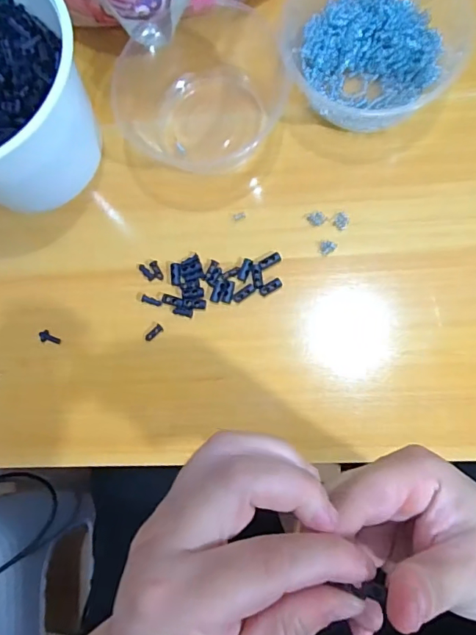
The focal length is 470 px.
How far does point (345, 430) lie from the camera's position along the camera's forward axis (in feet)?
1.21

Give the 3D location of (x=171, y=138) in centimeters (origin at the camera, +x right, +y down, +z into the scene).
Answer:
(-5.8, -15.5, 42.0)

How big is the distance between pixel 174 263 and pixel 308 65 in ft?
0.67

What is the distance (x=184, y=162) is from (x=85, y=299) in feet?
0.48

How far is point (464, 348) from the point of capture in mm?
364

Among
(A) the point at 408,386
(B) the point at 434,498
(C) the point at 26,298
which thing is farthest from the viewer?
(C) the point at 26,298

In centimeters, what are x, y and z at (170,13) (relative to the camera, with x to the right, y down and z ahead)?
(-5.3, -23.9, 38.5)

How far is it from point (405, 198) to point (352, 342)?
0.12 m

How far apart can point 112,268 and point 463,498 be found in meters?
0.32

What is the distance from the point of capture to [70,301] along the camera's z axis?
15.95 inches

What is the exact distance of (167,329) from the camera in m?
0.39

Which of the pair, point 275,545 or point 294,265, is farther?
point 294,265

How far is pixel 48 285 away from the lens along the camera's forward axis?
1.349ft

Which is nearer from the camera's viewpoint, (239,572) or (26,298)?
(239,572)

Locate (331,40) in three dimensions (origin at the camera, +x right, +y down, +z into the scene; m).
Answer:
(0.077, -0.229, 0.402)

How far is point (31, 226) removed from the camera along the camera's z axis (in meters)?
0.42

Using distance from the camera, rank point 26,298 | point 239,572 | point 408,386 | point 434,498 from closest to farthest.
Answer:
point 239,572 → point 434,498 → point 408,386 → point 26,298

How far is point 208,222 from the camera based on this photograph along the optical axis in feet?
1.33

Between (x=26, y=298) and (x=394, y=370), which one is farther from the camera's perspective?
(x=26, y=298)

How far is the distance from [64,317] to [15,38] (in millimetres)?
220

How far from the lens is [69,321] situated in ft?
1.32

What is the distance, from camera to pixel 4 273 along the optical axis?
418 mm

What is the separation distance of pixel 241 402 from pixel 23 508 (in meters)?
0.39
